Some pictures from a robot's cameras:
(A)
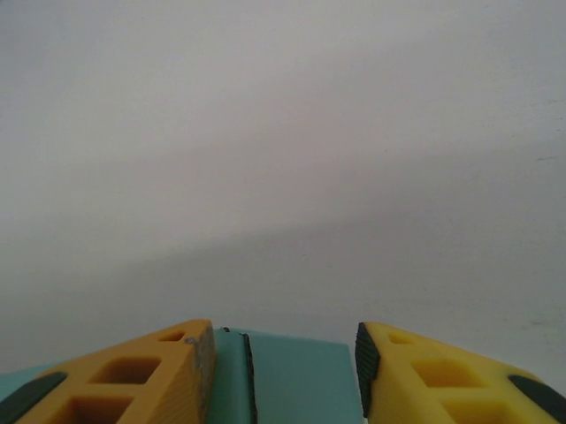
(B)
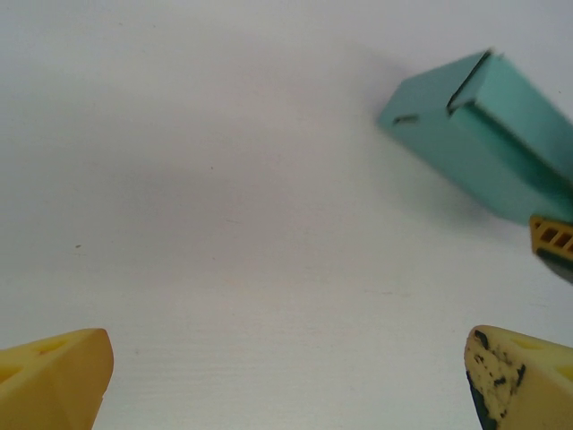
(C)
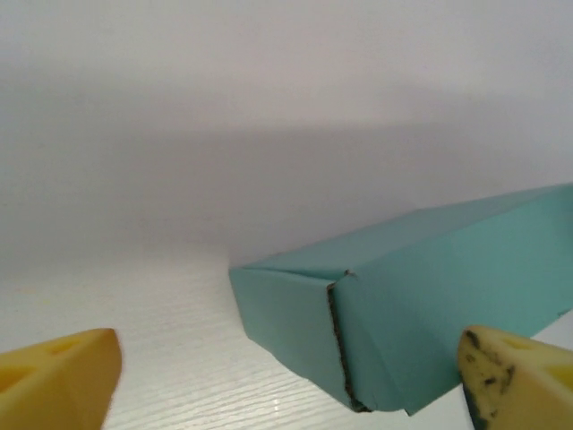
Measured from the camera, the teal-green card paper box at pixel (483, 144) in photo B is 22.5 cm away.
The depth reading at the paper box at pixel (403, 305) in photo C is 10.1 cm.
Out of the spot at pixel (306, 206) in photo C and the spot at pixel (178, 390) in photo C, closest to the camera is the spot at pixel (178, 390) in photo C.
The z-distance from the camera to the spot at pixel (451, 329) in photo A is 16.5 cm.
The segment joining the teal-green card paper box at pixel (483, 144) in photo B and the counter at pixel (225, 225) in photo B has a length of 17.4 cm.
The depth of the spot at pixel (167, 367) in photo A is 6.9 cm.
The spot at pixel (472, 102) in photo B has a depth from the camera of 20.4 cm.
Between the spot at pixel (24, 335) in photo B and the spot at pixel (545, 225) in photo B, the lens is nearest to the spot at pixel (24, 335) in photo B.
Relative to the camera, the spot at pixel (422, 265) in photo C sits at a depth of 10.7 cm.
